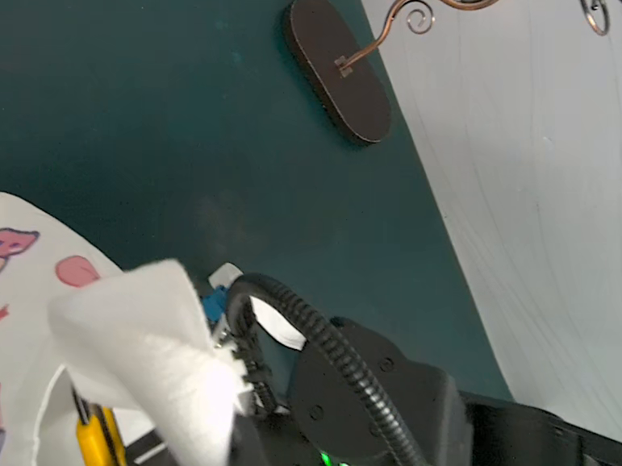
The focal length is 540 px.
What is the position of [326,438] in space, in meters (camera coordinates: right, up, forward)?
(0.004, -0.085, 0.268)

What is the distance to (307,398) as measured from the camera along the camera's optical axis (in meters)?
0.28

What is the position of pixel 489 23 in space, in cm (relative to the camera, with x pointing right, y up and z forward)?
(24.8, 28.4, 80.0)

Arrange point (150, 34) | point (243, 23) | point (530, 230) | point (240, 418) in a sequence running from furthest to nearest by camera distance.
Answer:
point (530, 230)
point (243, 23)
point (150, 34)
point (240, 418)

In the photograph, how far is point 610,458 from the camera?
1.047 ft

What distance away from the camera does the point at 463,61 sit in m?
0.84

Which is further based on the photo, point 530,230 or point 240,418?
point 530,230

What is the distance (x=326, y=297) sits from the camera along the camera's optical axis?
0.65m

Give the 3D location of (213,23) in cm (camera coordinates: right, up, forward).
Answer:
(-11.9, 23.9, 62.4)

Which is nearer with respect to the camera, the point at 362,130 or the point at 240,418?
the point at 240,418

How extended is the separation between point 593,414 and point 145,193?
66.4cm

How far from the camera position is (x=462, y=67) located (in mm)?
840

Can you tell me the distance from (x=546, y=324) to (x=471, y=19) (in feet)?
1.36

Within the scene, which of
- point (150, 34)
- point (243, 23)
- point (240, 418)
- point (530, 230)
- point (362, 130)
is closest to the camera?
point (240, 418)

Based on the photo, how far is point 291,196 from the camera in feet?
2.14

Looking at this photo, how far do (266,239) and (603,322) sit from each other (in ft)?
1.53

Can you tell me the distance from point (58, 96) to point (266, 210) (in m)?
0.26

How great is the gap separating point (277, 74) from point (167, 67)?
0.544 feet

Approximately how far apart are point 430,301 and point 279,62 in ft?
1.18

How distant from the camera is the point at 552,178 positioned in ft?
2.62

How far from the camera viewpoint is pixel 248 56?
0.65 metres

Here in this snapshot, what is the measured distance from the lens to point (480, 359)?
833mm
